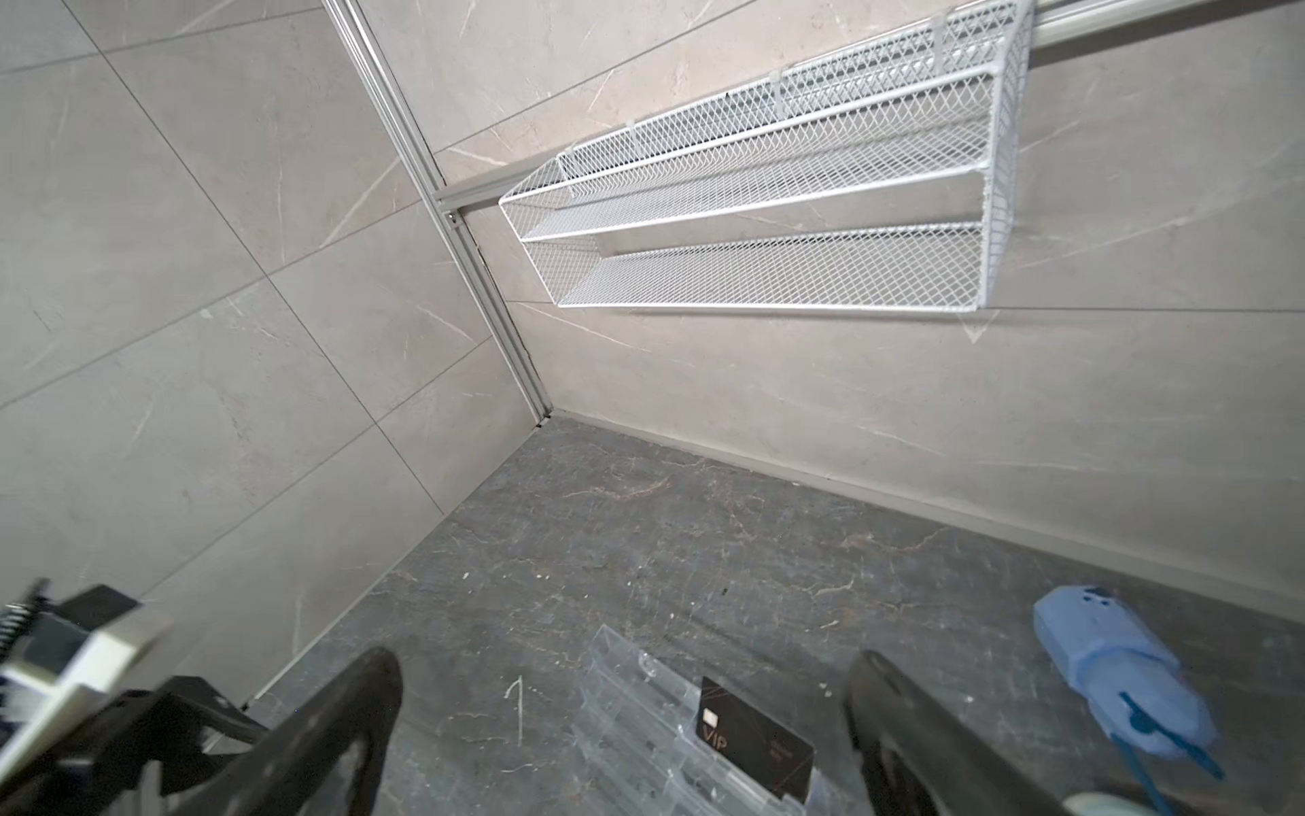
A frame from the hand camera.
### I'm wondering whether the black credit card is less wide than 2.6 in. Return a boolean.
True

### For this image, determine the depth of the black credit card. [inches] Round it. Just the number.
12

